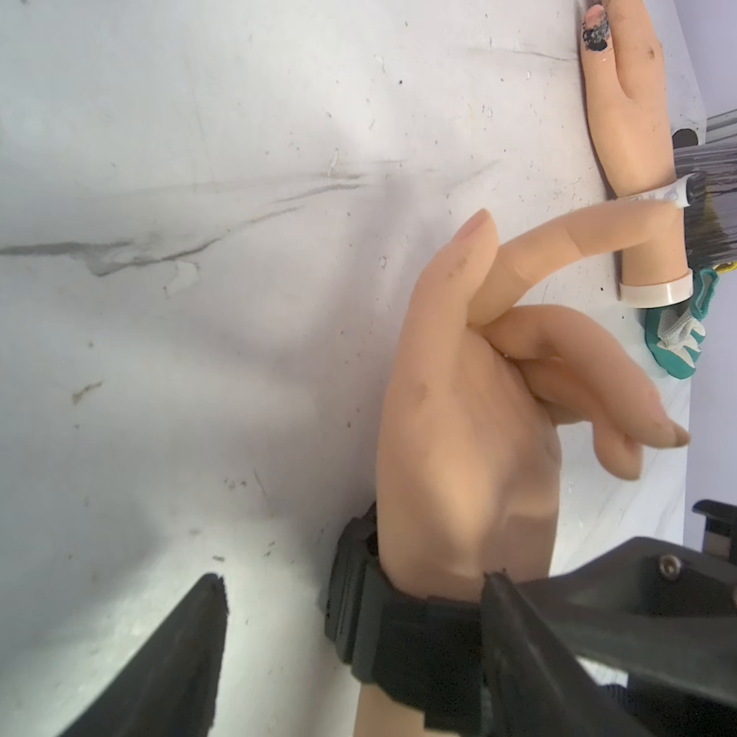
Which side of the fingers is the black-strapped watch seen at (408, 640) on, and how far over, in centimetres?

Right by 1.3 cm

